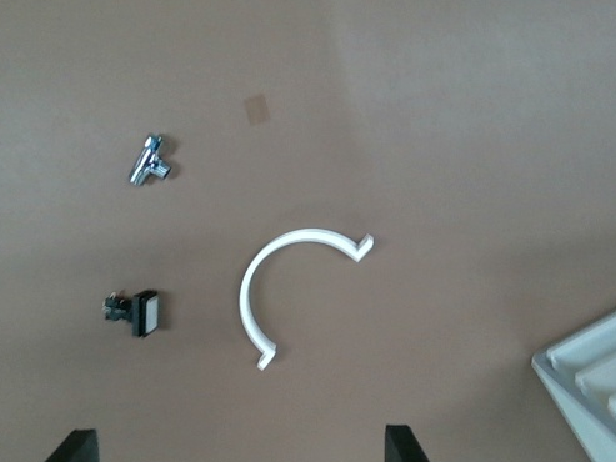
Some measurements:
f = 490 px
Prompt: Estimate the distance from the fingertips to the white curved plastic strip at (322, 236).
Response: Around 15.8 inches

